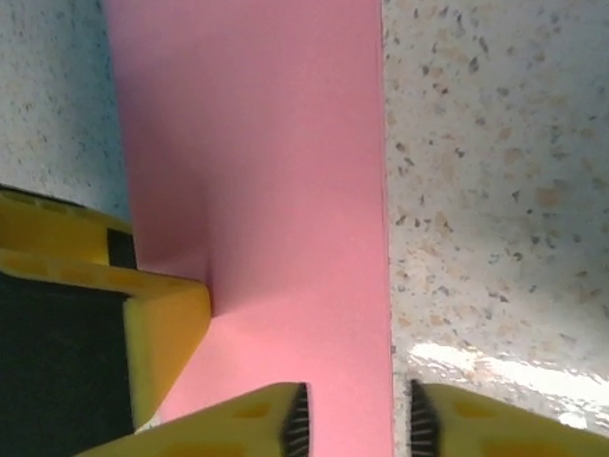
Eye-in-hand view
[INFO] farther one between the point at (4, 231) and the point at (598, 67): the point at (4, 231)
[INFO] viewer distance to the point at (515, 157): 0.103m
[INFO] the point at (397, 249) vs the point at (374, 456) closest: the point at (397, 249)
